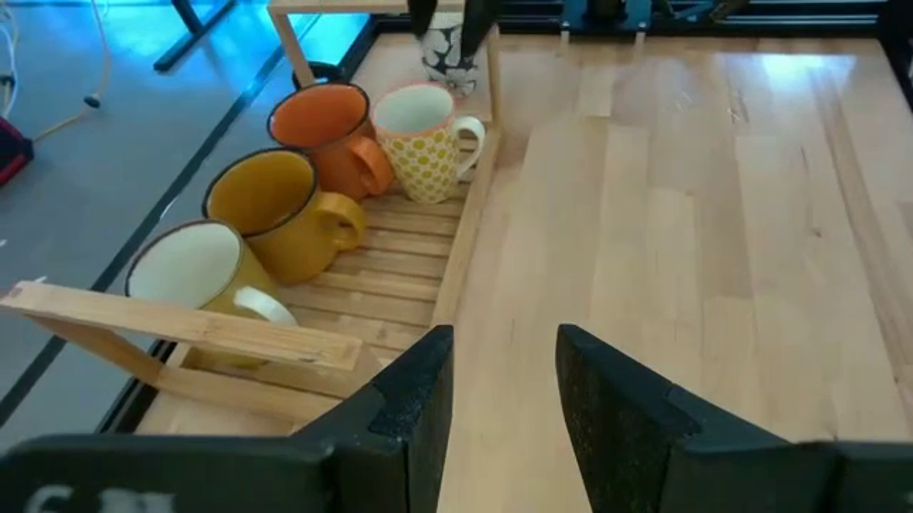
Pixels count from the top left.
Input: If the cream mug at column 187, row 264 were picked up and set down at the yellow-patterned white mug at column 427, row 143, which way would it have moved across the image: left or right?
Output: Right.
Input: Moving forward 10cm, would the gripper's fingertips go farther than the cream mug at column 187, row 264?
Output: No.
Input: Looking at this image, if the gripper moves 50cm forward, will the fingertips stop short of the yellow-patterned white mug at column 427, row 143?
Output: No.
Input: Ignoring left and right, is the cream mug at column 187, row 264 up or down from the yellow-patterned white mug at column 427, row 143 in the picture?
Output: Down.
